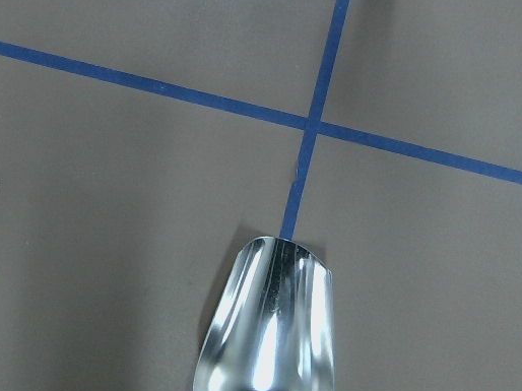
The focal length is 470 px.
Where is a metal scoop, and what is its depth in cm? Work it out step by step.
Pixel: (268, 343)
Edge pixels: (214, 316), (331, 316)
Apparent size = 331 - 214 = 117 px
Physical size ≈ 8.4 cm
Distance from the camera = focal length × physical size / apparent size = 470 × 8.4 / 117 = 33.7 cm
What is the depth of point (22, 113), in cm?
35.1
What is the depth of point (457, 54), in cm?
36.6
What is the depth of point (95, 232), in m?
0.350
